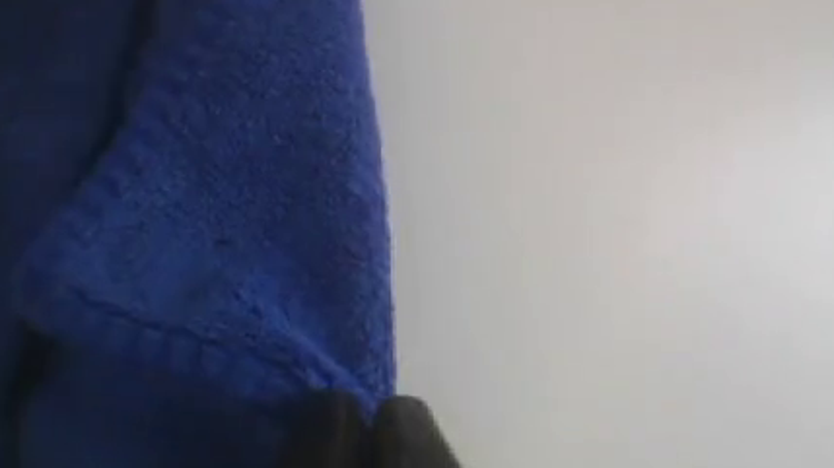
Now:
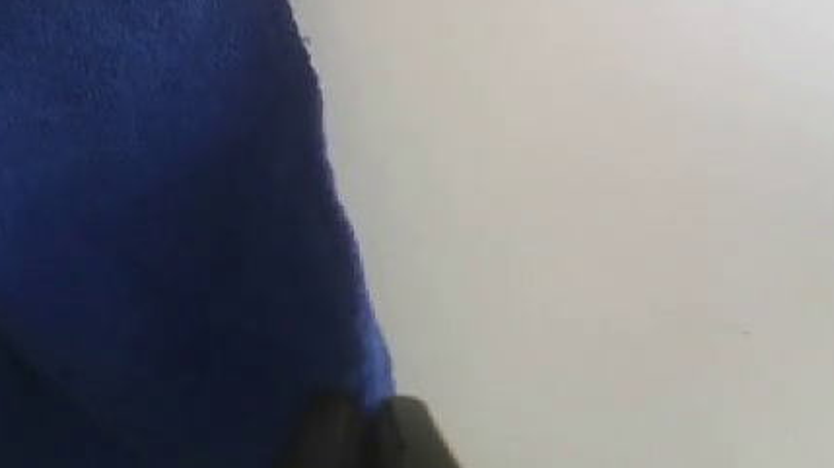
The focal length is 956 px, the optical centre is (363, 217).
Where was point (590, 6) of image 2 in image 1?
[754, 302]
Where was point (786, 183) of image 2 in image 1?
out of view
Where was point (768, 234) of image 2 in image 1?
out of view
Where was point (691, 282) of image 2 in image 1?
out of view
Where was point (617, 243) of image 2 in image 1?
out of view
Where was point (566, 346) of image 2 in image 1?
out of view
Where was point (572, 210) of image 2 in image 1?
out of view
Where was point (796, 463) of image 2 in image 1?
out of view
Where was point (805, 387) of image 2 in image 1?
out of view
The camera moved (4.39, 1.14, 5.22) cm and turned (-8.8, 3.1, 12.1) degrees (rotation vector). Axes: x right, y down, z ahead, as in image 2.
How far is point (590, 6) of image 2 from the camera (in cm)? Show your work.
In image 1: (754, 302)
Lens distortion: small
Corrected for the turn = (754, 302) rotated by (8.8, -3.1, -12.1) degrees = (690, 78)
Disparity in x = 690 - 590 = 100 px
Pixels from centre = 690 - 363 = 327 px
Depth = (focal length * move right - pixels from centre * move ahead) / disparity = (956 * 4.39 - 327 * 5.22) / 100 = (4196.84 - 1706.94) / 100 = 2489.9 / 100 = 24.9 cm
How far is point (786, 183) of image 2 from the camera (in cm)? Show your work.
In image 1: out of view, so can't triangulate
Estimated depth: about 26.7 cm
